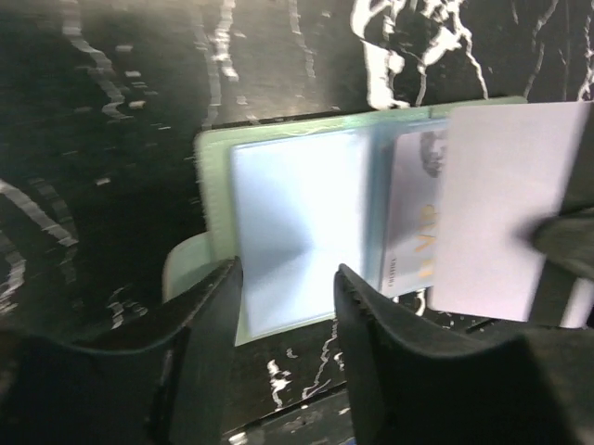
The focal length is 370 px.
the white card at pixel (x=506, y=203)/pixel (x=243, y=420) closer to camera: white card at pixel (x=506, y=203)
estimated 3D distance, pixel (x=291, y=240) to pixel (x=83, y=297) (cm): 8.6
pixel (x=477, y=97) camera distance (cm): 17.1
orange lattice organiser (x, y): no orange lattice organiser in this image
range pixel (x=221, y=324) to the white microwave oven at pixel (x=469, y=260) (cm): not in this picture
